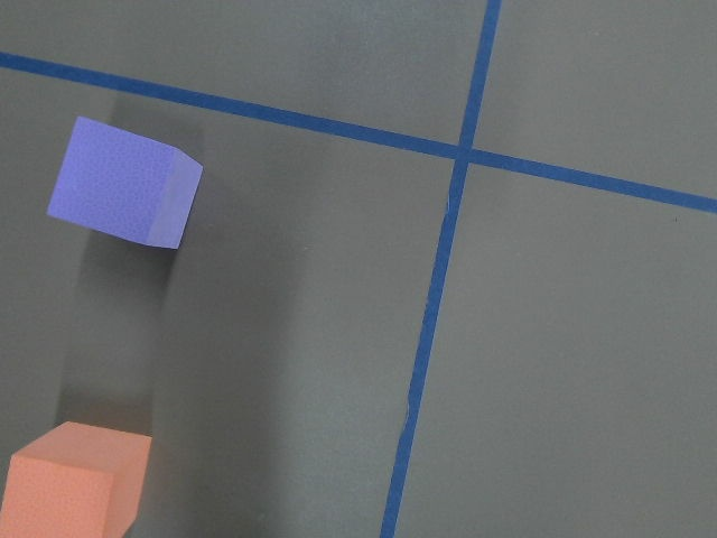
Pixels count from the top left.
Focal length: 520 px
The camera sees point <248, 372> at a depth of 0.37 metres.
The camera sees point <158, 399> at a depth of 0.37 metres.
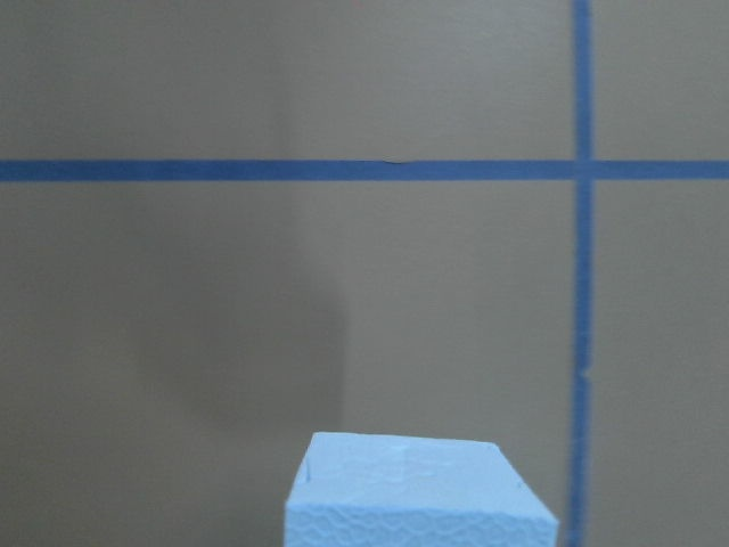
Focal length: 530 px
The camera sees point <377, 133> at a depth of 0.26 metres.
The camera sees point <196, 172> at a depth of 0.25 metres.
